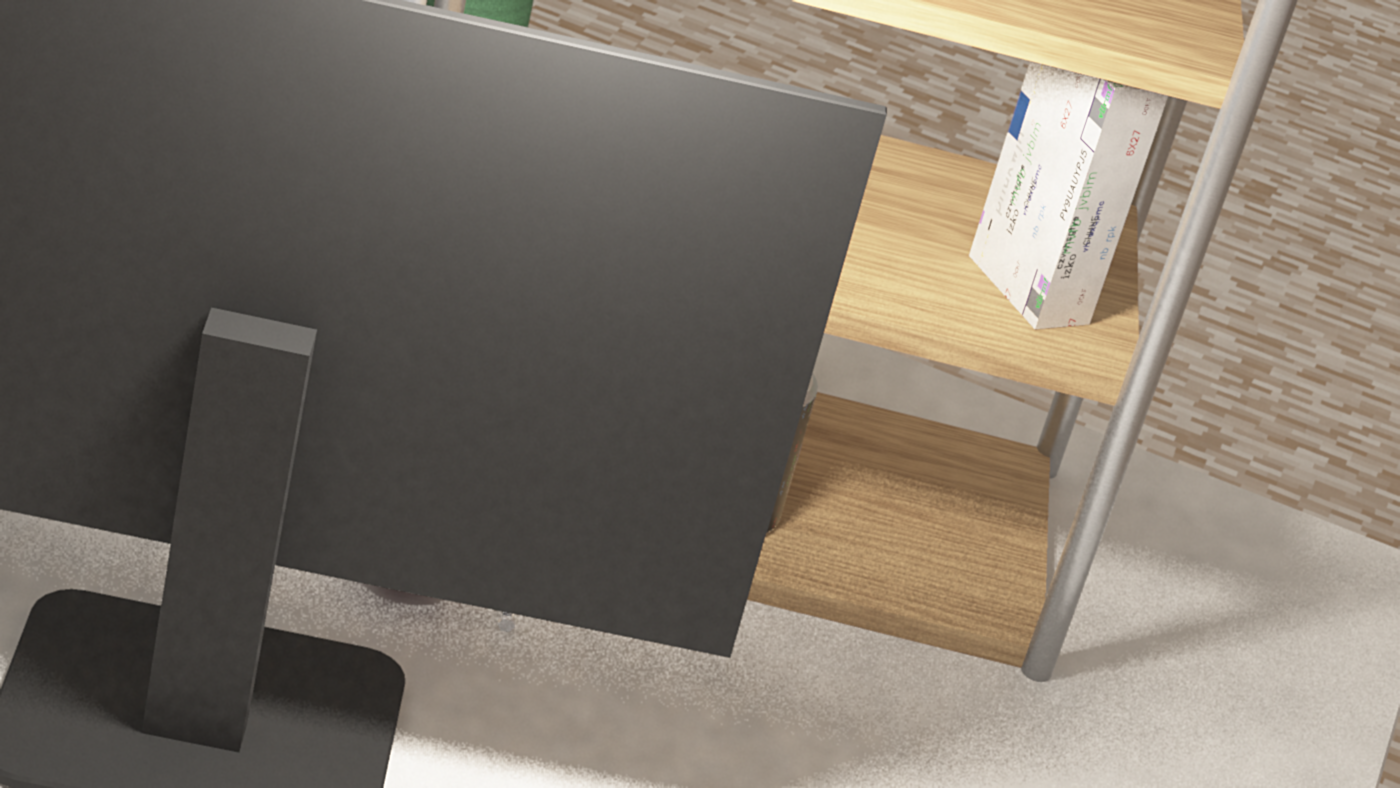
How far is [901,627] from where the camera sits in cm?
192.1

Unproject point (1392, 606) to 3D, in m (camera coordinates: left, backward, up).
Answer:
(-0.474, -2.076, -0.145)

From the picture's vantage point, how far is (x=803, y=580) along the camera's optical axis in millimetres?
1924

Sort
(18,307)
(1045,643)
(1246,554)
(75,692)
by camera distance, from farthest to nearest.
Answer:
(1246,554) → (1045,643) → (75,692) → (18,307)

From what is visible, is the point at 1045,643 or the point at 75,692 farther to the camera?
the point at 1045,643

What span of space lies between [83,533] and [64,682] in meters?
0.151

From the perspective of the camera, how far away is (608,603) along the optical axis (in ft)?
5.423

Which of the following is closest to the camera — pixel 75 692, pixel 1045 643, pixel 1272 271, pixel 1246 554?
pixel 75 692

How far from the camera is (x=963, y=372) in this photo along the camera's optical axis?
3367mm

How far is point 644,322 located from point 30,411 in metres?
0.332

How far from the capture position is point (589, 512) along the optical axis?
63.78 inches

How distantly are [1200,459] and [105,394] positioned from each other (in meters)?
1.935

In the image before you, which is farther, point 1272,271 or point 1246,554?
point 1272,271

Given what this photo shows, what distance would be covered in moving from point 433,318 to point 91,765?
0.325m

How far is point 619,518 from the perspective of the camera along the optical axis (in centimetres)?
162.1

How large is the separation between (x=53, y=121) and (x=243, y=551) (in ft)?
0.839

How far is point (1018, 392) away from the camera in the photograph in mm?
3358

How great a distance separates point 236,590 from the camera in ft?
5.337

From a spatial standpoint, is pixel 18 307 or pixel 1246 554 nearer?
pixel 18 307

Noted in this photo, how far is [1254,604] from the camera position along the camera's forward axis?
80.40 inches

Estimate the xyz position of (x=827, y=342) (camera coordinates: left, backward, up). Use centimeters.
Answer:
(-9.2, -219.8, 3.7)

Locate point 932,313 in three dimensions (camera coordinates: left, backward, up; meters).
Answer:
(-0.140, -1.822, 0.048)

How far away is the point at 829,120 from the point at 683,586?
0.296 metres
